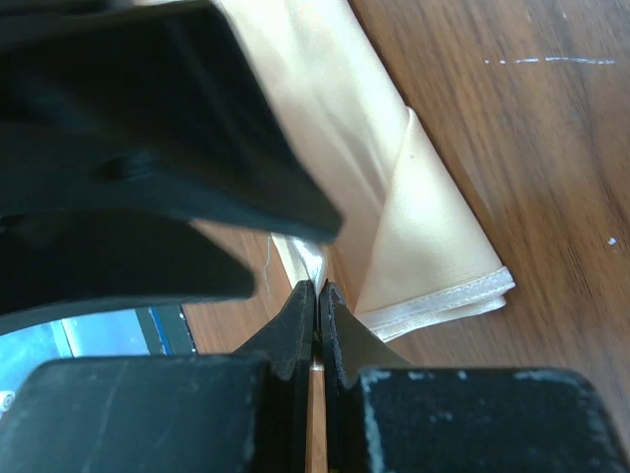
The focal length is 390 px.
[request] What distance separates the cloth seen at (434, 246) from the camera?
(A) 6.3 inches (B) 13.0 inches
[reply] A
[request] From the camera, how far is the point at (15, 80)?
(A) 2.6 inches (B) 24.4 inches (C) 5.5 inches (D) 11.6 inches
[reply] A
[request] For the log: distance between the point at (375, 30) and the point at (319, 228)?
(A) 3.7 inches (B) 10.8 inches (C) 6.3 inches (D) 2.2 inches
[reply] A
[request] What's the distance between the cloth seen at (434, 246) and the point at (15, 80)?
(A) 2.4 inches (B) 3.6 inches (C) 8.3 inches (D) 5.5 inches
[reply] D
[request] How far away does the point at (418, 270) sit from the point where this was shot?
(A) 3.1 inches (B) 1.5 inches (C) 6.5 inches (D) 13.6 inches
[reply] C
